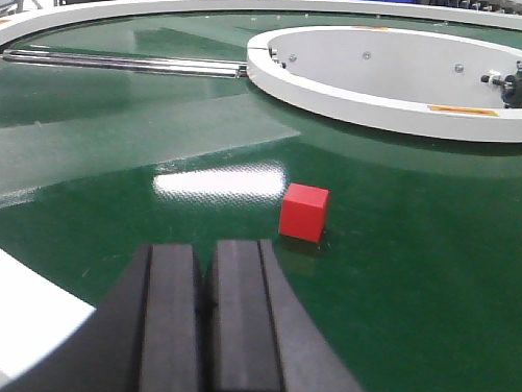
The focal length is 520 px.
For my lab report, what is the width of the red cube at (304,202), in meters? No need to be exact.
0.04 meters.

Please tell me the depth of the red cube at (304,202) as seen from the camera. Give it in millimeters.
437 millimeters.

